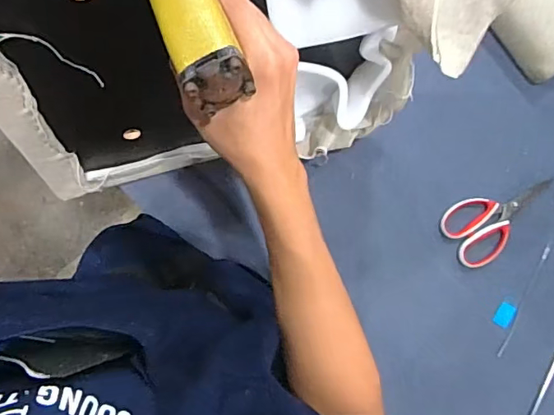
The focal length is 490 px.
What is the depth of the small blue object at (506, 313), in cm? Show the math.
Opposite edges: (511, 303), (498, 326)
Real size ≈ 4.2 cm
Size in pixels = √((511 − 498)² + (326 − 303)²) = 26 px
Depth = focal length × real size ÷ size in pixels = 490 × 4.2 ÷ 26 = 79.2 cm
